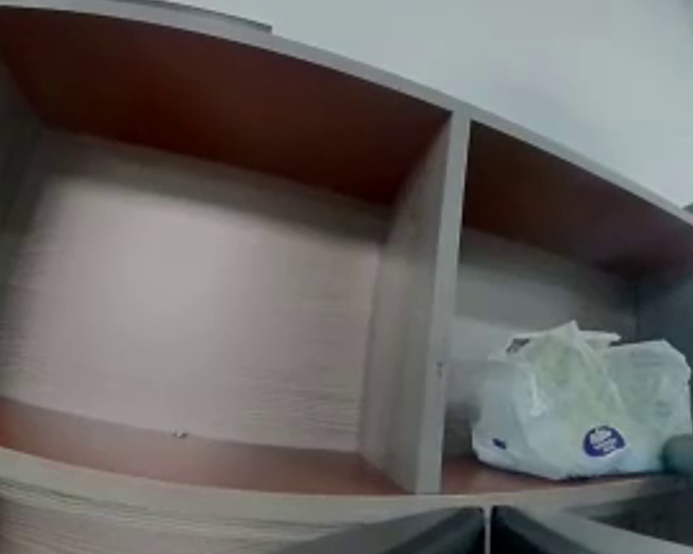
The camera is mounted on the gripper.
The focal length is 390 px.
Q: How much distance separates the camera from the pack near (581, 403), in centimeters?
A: roughly 20.3 cm
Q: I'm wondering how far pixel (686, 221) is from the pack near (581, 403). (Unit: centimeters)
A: roughly 19.1 cm
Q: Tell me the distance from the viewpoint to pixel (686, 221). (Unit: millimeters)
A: roughly 238 mm
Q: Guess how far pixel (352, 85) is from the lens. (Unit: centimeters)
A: roughly 21.4 cm
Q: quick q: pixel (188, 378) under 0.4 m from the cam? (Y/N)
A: Y
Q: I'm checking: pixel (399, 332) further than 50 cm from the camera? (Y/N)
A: N
